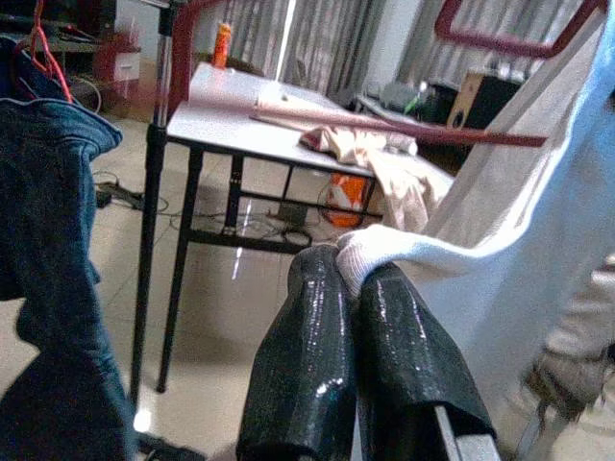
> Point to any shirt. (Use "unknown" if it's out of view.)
(370,244)
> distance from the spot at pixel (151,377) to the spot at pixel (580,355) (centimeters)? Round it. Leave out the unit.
107
